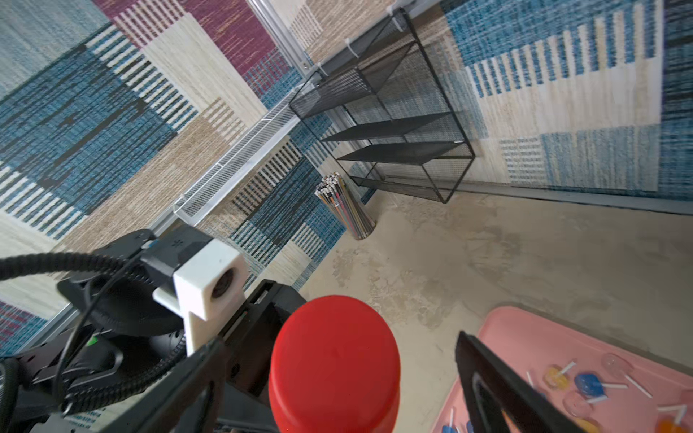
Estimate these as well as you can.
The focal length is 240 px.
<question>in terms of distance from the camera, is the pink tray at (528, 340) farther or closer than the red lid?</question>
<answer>Farther</answer>
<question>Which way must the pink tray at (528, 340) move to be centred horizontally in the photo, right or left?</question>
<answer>Left</answer>
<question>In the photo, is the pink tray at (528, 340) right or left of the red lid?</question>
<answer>Right</answer>
